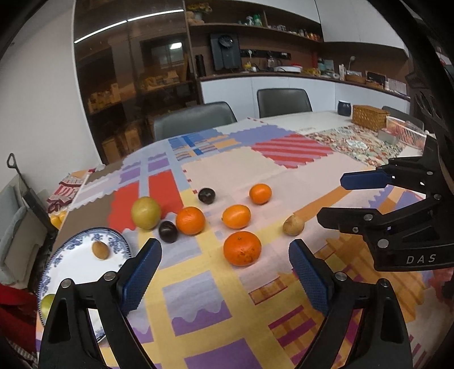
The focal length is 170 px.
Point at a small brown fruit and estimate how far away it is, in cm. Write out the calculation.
Position in the image: (293, 225)
Endpoints: (283, 233), (302, 219)
Size in pixels = √((302 − 283)² + (233 − 219)²) = 24 px
Physical size ≈ 2.8 cm
Distance = focal length × physical size ÷ size in pixels = 170 × 2.8 ÷ 24 = 19.8 cm
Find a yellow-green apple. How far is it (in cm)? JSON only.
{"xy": [145, 212], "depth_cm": 23.0}
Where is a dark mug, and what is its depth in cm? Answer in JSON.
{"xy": [344, 108], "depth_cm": 73.1}
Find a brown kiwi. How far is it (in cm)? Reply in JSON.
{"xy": [100, 250], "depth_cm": 18.7}
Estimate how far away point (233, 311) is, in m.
0.142
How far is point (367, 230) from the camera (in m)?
0.081
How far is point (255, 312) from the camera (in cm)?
13.7
